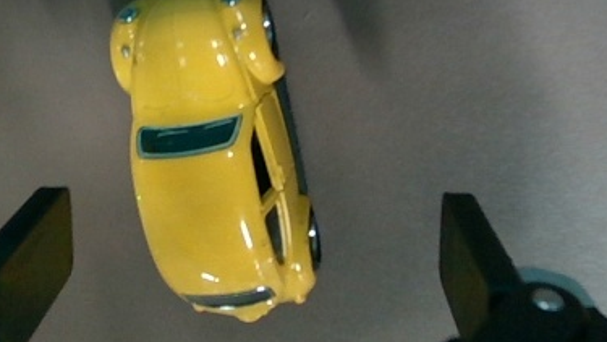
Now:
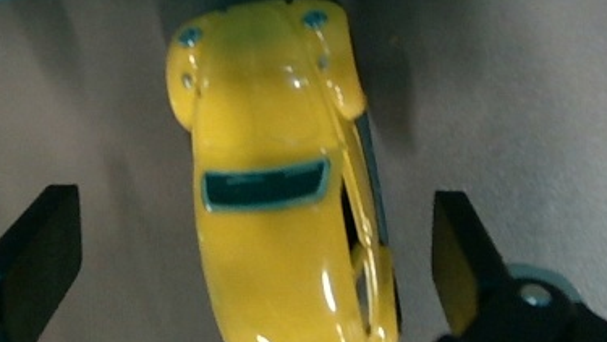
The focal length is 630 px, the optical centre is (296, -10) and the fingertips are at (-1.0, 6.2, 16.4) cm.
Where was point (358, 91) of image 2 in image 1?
[271, 58]
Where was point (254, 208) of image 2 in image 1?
[178, 156]
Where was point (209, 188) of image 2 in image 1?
[143, 140]
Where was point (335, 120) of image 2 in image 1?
[249, 82]
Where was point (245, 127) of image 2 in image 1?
[172, 89]
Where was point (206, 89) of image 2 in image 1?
[141, 58]
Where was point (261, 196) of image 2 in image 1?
[184, 146]
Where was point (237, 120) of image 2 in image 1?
[165, 83]
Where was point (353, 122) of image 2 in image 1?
[271, 85]
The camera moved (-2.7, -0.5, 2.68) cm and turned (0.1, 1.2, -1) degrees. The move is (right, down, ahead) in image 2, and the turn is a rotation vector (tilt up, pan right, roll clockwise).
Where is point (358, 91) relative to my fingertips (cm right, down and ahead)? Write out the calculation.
Match in image 1: (271, 58)
Lens distortion: small
Without the rotation = (271, 58) rotated by (-0.1, -1.2, 1) degrees = (257, 59)
Shift in x = 257 − 358 = -101 px
Pixels from centre = 257 − 296 = -39 px
Depth = (focal length × move right − pixels from centre × move ahead) / shift = (630 × (-2.7) − (-39) × 2.68) / (-101) = (-1701 − (-104.52)) / (-101) = -1596.48 / (-101) = 15.8 cm
Right of the camera = (x − centre x) × depth / focal length = (358 − 296) × 15.8 / 630 = 1.6 cm
Down from the camera = (y − centre y) × depth / focal length = (91 − (-10)) × 15.8 / 630 = 2.5 cm
Offset = (right, down, depth) − fingertips = (1.6, 2.5, 15.8) − (-1.0, 6.2, 16.4) = (2.6, -3.7, -0.6) cm
Would the fingertips close on that exact spot? no
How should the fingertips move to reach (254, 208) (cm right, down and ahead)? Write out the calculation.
Match in image 1: (178, 156)
Lens distortion: small
Without the rotation = (178, 156) rotated by (-0.1, -1.2, 1) degrees = (161, 156)
Shift in x = 161 − 254 = -93 px
Pixels from centre = 161 − 296 = -135 px
Depth = (focal length × move right − pixels from centre × move ahead) / shift = (630 × (-2.7) − (-135) × 2.68) / (-93) = (-1701 − (-361.8)) / (-93) = -1339.2 / (-93) = 14.4 cm
Right of the camera = (x − centre x) × depth / focal length = (254 − 296) × 14.4 / 630 = -1.0 cm
Down from the camera = (y − centre y) × depth / focal length = (208 − (-10)) × 14.4 / 630 = 5.0 cm
Offset = (right, down, depth) − fingertips = (-1.0, 5.0, 14.4) − (-1.0, 6.2, 16.4) = (0.0, -1.2, -2.0) cm
Would the fingertips close on that exact spot? maybe
